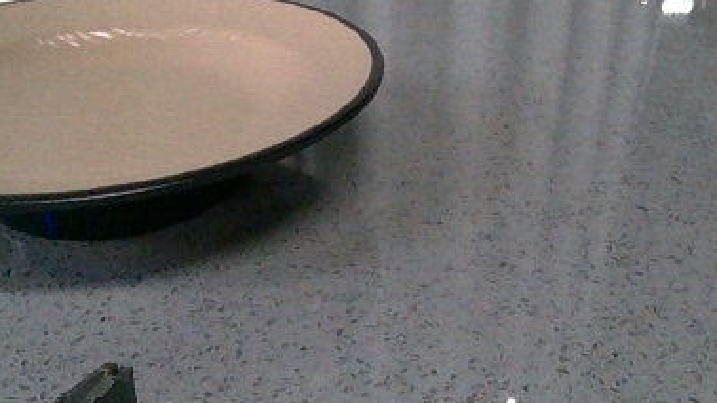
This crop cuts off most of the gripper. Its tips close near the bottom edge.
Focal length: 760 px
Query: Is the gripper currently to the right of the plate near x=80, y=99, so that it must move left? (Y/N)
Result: Y.
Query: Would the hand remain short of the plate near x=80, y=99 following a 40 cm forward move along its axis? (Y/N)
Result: N.
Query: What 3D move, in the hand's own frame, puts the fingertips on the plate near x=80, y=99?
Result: Left: 13.9 cm, down: 5.7 cm and forward: 25.3 cm.
